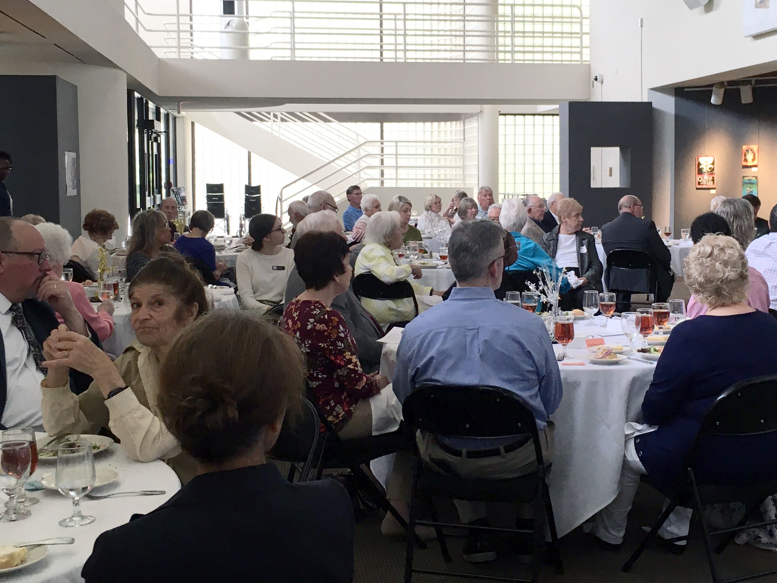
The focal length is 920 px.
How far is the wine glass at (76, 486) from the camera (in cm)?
195.2
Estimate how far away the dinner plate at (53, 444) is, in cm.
251.2
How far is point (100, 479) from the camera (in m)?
2.248
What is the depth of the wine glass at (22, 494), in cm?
203.3
